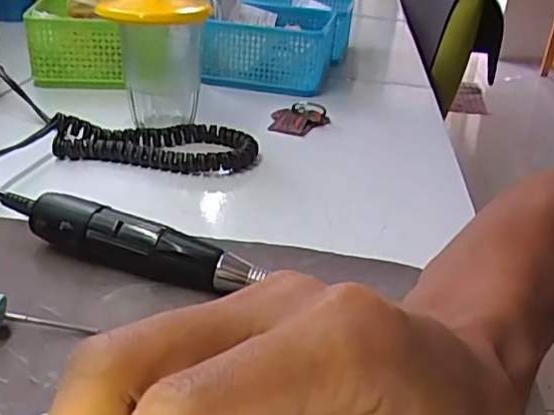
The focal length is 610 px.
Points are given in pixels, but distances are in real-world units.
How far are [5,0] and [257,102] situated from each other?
423 millimetres

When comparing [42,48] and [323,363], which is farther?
[42,48]

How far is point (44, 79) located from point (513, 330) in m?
0.498

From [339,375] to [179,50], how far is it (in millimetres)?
403

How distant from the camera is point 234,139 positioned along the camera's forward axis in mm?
469

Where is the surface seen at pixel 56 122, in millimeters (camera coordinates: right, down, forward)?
(-157, -61, 435)

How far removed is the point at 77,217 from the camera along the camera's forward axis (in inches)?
12.41

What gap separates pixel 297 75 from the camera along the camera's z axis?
593 mm

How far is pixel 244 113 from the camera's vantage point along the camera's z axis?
23.13 inches

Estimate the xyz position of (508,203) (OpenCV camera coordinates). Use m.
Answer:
(0.124, -0.002, 0.324)

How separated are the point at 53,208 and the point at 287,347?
0.769 feet

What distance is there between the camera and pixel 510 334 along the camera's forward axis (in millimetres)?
203

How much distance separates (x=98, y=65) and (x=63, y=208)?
0.291 m

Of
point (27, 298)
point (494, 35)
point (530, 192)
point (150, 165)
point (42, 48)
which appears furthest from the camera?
point (494, 35)

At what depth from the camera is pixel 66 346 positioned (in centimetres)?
26.4

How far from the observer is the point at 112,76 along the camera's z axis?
0.578 metres

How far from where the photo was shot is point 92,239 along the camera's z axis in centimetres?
30.7

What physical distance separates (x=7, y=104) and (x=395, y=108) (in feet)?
1.209

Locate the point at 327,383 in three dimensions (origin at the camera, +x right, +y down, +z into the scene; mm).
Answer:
(10, 35, 119)

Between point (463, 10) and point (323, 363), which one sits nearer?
point (323, 363)

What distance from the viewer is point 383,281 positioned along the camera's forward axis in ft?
1.071

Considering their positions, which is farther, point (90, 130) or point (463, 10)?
point (463, 10)

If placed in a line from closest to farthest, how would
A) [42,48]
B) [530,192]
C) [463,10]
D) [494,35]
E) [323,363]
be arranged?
1. [323,363]
2. [530,192]
3. [42,48]
4. [463,10]
5. [494,35]
